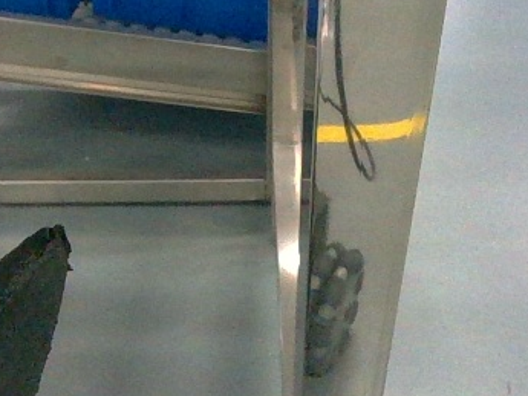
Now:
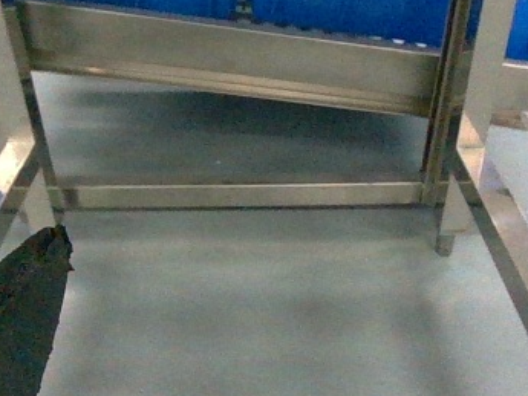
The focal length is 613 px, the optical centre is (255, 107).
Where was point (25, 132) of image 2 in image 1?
out of view
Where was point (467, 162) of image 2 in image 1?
[280, 159]
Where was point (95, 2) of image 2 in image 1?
out of view
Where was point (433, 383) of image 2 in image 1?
[236, 378]
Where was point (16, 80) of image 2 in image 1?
out of view
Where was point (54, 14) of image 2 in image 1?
out of view
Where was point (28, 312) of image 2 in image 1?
on the gripper
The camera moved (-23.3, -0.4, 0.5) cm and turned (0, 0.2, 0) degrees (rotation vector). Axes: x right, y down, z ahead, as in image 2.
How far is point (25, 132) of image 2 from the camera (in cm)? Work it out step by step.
In image 1: out of view, so can't triangulate
Depth by eye ≈ 77.0 cm
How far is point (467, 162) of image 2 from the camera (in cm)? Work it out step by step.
In image 1: (280, 159)
Lens distortion: small
Without the rotation = (280, 159) rotated by (0, -0.2, 0) degrees = (278, 159)
Disparity in x = 278 - 467 = -189 px
Pixels from centre = 278 - 255 = 23 px
Depth = (focal length × move right - pixels from centre × move ahead) / disparity = (613 × (-23.3) - 23 × 0.5) / (-189) = (-14282.9 - 11.5) / (-189) = -14294.4 / (-189) = 75.6 cm
